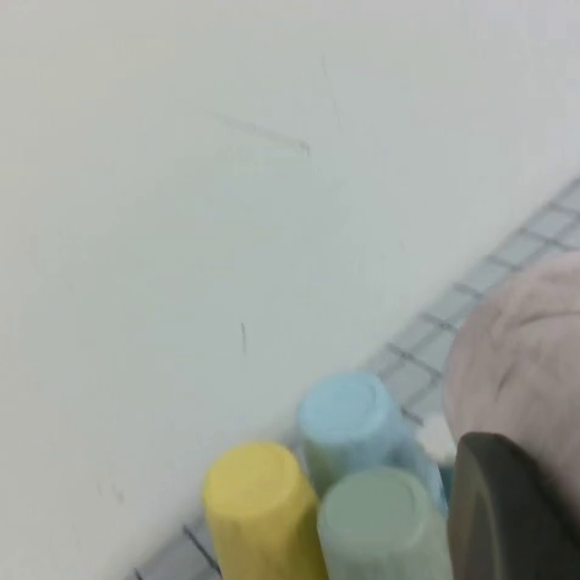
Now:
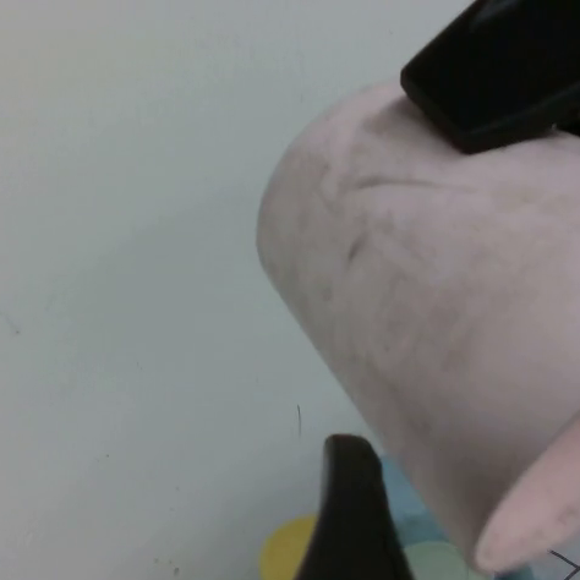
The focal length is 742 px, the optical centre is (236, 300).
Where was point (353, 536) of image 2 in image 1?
on the gripper
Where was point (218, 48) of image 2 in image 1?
out of view
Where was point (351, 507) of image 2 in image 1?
on the gripper
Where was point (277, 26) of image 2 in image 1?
out of view
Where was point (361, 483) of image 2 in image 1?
on the gripper
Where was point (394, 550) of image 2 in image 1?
on the gripper
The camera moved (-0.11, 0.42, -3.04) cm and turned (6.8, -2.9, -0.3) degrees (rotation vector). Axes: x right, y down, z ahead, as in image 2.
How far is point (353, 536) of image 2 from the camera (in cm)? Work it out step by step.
Same point in image 1: it moves with the camera, so can't triangulate
Estimated depth: about 8.3 cm
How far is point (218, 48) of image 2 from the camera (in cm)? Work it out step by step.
Same point in image 1: out of view, so can't triangulate
Estimated depth: about 39.1 cm
